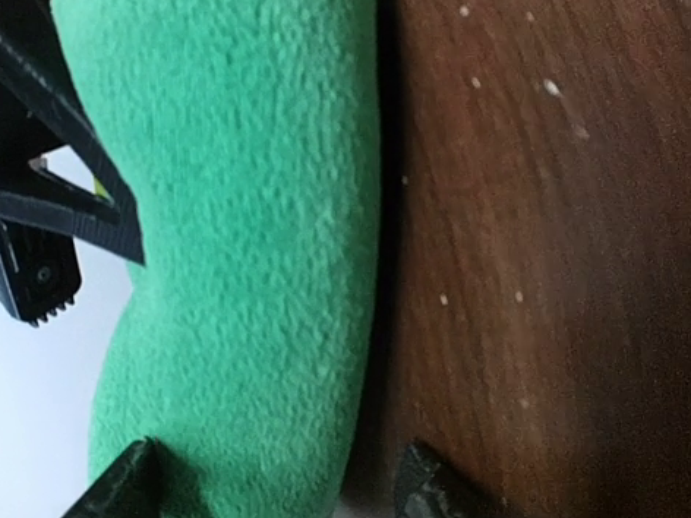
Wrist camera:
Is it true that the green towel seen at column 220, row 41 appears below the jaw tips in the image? No.
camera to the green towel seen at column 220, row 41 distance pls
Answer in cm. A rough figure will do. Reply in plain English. The estimated depth of the green towel from the camera is 7 cm.
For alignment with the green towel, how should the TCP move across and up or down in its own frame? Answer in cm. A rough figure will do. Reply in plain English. Getting the TCP in line with the green towel takes 1 cm to the left and 8 cm up.
